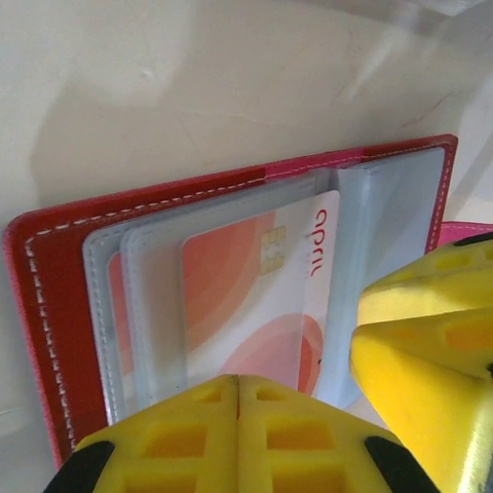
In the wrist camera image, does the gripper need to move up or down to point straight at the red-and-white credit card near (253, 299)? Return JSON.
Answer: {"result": "up"}
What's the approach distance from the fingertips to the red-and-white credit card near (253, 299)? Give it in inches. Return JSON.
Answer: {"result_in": 0.6}
